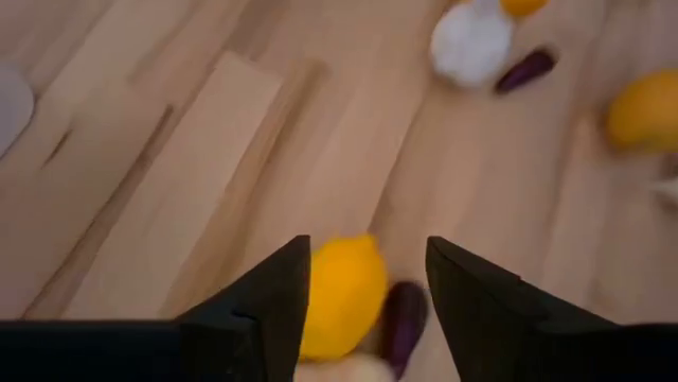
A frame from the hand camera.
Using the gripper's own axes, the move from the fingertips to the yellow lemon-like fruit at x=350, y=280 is 1 centimeter left, 4 centimeters down and 5 centimeters forward.
